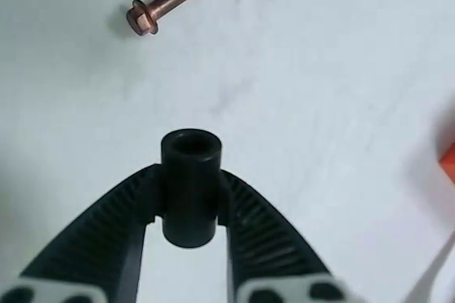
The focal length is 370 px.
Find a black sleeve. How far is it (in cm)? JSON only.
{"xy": [191, 176], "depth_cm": 12.2}
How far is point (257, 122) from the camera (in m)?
0.226
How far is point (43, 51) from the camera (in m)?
0.196
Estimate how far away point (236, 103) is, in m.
0.222
